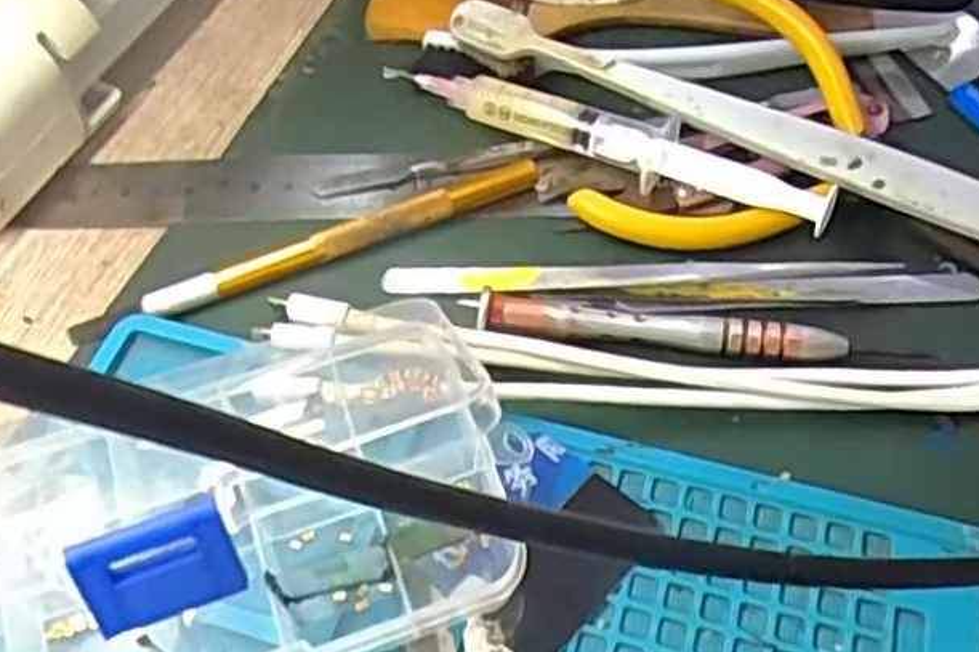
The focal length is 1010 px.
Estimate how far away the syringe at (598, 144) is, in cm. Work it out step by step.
Endpoints: (414, 75), (830, 216)
Physical span ≈ 12.9 cm
Span in the image = √((830 - 414)² + (216 - 75)²) = 439 px
Depth = focal length × physical span / span in the image = 1010 × 12.9 / 439 = 29.7 cm
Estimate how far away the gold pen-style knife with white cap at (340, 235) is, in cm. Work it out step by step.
Endpoints: (145, 312), (538, 168)
Physical span ≈ 11.8 cm
Span in the image = √((538 - 145)² + (312 - 168)²) = 419 px
Depth = focal length × physical span / span in the image = 1010 × 11.8 / 419 = 28.4 cm
